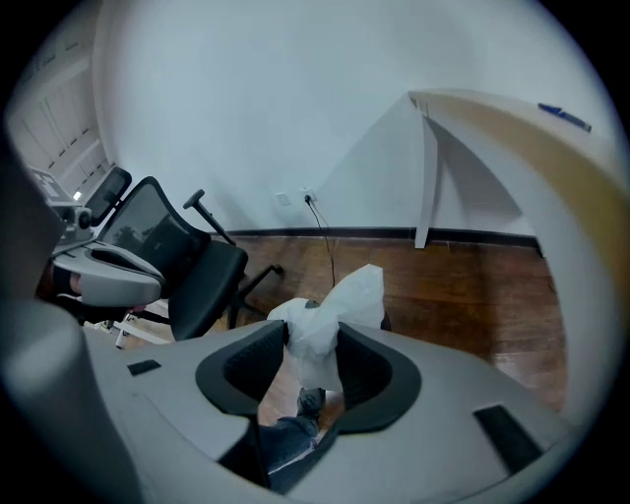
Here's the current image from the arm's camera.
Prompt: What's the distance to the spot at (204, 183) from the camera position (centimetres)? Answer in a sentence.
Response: The spot at (204, 183) lies at roughly 106.5 centimetres from the camera.

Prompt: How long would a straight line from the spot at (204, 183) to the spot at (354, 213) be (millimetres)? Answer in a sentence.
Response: Going straight from the spot at (204, 183) to the spot at (354, 213) covers 1277 millimetres.

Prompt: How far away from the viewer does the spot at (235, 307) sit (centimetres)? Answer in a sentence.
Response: The camera is separated from the spot at (235, 307) by 81.3 centimetres.

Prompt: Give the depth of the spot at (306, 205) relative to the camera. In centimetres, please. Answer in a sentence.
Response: The spot at (306, 205) appears at a camera distance of 89.8 centimetres.

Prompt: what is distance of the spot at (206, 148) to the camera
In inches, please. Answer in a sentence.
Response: Looking through the camera, the spot at (206, 148) is about 29.1 inches away.

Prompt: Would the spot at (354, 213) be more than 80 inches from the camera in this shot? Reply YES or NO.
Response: NO

